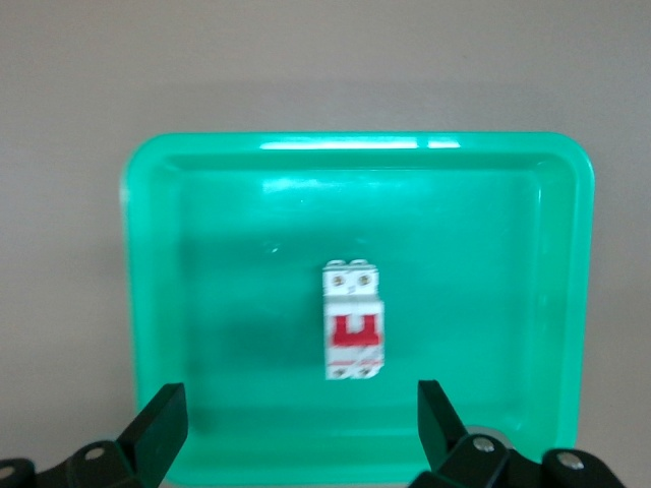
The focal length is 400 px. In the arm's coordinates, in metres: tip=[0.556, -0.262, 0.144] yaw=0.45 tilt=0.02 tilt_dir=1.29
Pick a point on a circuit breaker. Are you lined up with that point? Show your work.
Circuit breaker: at (353, 333)
Spot straight below the gripper: (310, 301)
Gap right in the picture ≈ 0.029 m
Gap up in the picture ≈ -0.005 m
Picture right, in the arm's axes = (cos(yaw), sin(yaw)) = (cos(0.45), sin(0.45)) = (0.900, 0.435)
Picture up, in the arm's axes = (-sin(yaw), cos(yaw)) = (-0.435, 0.900)
Move = gap right × picture right + gap up × picture up = 0.029 × (0.900, 0.435) + (-0.005) × (-0.435, 0.900) = (0.028, 0.008) m
Target = tip + move = (0.556, -0.262) + (0.028, 0.008) = (0.584, -0.254) m
Distance to move = √(0.028² + 0.008²) = 0.029 m
Lined up (within 0.02 m)? 0.029 ≥ 0.02, so no
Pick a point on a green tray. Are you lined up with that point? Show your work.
Green tray: at (154, 304)
Spot straight below the gripper: (310, 301)
Gap right in the picture ≈ -0.113 m
Gap up in the picture ≈ 0.005 m
Picture right, in the arm's axes = (cos(yaw), sin(yaw)) = (cos(0.45), sin(0.45)) = (0.900, 0.435)
Picture up, in the arm's axes = (-sin(yaw), cos(yaw)) = (-0.435, 0.900)
Move = gap right × picture right + gap up × picture up = -0.113 × (0.900, 0.435) + 0.005 × (-0.435, 0.900) = (-0.104, -0.045) m
Target = tip + move = (0.556, -0.262) + (-0.104, -0.045) = (0.452, -0.307) m
Distance to move = √((-0.104)² + (-0.045)²) = 0.113 m
Lined up (within 0.02 m)? 0.113 ≥ 0.02, so no
